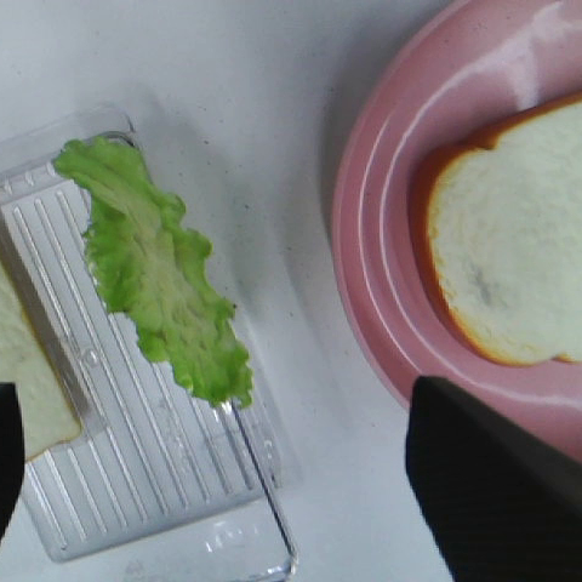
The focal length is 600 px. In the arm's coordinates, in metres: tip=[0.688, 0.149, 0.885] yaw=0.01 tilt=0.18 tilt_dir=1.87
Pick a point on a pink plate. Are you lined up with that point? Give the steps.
Pink plate: pixel (489, 60)
Spot straight below the gripper: (225, 270)
Gap right in the picture ≈ 0.106 m
Gap up in the picture ≈ 0.091 m
Picture right, in the arm's axes = (cos(yaw), sin(yaw)) = (cos(0.01), sin(0.01)) = (1.000, 0.010)
Picture up, in the arm's axes = (-sin(yaw), cos(yaw)) = (-0.010, 1.000)
Move = gap right × picture right + gap up × picture up = 0.106 × (1.000, 0.010) + 0.091 × (-0.010, 1.000) = (0.105, 0.092) m
Target = tip + move = (0.688, 0.149) + (0.105, 0.092) = (0.793, 0.241) m
Distance to move = √(0.105² + 0.092²) = 0.140 m
Lined up (within 0.02 m)? 0.140 ≥ 0.02, so no
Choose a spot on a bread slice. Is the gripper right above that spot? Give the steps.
Bread slice: pixel (508, 203)
Spot straight below the gripper: (225, 270)
Gap right in the picture ≈ 0.111 m
Gap up in the picture ≈ 0.035 m
Picture right, in the arm's axes = (cos(yaw), sin(yaw)) = (cos(0.01), sin(0.01)) = (1.000, 0.010)
Picture up, in the arm's axes = (-sin(yaw), cos(yaw)) = (-0.010, 1.000)
Move = gap right × picture right + gap up × picture up = 0.111 × (1.000, 0.010) + 0.035 × (-0.010, 1.000) = (0.111, 0.036) m
Target = tip + move = (0.688, 0.149) + (0.111, 0.036) = (0.799, 0.185) m
Distance to move = √(0.111² + 0.036²) = 0.117 m
Lined up (within 0.02 m)? 0.117 ≥ 0.02, so no
